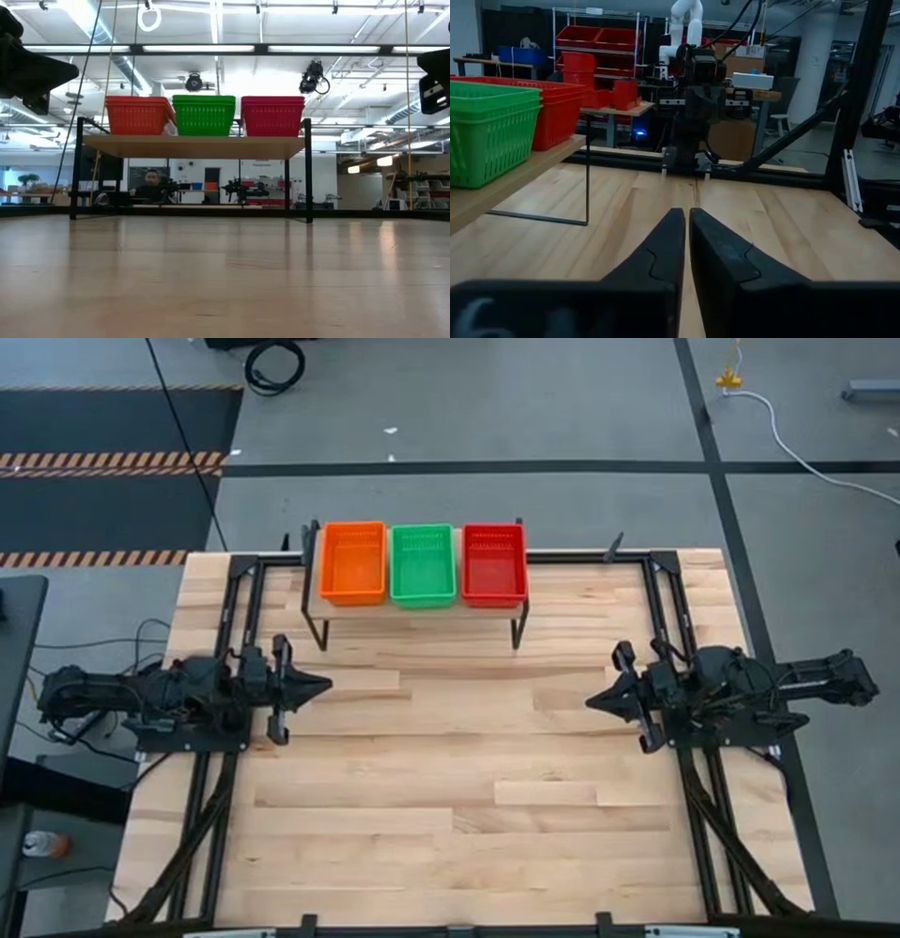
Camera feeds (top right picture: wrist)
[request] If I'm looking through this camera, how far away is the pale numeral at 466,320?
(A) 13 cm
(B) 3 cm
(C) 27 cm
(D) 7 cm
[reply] (B) 3 cm
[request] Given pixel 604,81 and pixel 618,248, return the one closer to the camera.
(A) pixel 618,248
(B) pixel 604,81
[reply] (A) pixel 618,248
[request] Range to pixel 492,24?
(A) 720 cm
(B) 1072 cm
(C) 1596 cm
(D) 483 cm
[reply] (D) 483 cm
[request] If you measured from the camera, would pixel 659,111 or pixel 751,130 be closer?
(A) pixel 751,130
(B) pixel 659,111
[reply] (B) pixel 659,111
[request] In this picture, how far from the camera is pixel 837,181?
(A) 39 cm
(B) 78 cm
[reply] (B) 78 cm
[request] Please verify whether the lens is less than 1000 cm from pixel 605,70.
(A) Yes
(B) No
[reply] (A) Yes
